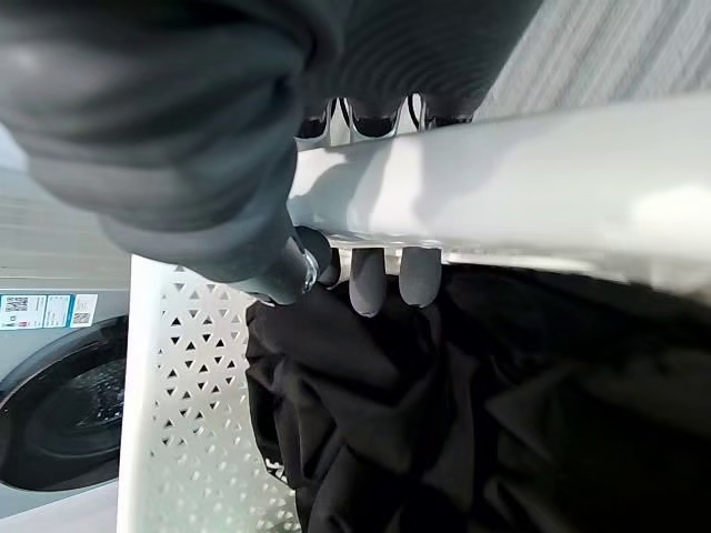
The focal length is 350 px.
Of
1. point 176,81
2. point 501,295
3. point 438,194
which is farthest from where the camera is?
point 501,295

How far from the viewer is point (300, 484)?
0.613ft

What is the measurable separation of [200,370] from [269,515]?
13.5 cm

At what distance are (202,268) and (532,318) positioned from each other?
13.4 cm

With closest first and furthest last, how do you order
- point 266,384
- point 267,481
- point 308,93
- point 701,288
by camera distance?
1. point 308,93
2. point 701,288
3. point 266,384
4. point 267,481

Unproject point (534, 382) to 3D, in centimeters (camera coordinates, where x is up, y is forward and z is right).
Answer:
(-4.0, 14.0, 7.8)

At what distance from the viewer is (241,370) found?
0.735ft

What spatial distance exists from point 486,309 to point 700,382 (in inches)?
2.82

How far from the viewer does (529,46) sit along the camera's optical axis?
59.8 cm

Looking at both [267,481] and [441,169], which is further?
[267,481]

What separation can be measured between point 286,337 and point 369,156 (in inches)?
4.26

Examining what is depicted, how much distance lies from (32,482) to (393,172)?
0.824 m

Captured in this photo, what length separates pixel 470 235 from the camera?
8.6cm

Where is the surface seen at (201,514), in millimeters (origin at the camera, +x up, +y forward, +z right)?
(-147, 222, -87)

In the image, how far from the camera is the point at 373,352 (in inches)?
6.07

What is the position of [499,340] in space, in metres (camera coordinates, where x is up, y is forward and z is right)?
(-0.025, 0.153, 0.070)

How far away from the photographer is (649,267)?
6.6 centimetres

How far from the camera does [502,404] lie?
14.2 centimetres

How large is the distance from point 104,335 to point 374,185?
0.589m

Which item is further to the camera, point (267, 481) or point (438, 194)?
point (267, 481)

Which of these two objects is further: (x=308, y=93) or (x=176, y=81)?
(x=308, y=93)

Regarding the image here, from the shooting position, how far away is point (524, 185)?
69mm

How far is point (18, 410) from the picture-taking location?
0.509m
